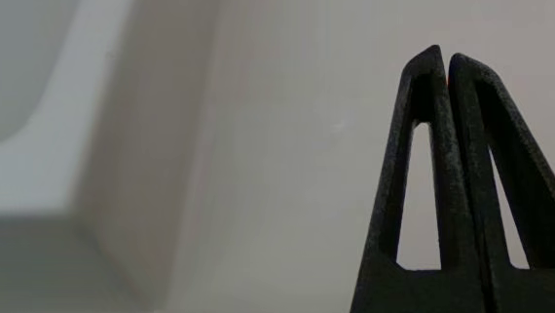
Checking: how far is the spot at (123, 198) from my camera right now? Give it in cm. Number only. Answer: 18.2
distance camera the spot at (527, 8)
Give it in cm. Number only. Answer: 24.9
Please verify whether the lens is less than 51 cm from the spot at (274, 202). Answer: yes
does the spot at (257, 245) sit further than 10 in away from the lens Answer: no
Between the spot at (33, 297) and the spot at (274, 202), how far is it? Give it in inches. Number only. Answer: 3.0
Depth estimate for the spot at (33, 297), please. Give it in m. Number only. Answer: 0.204
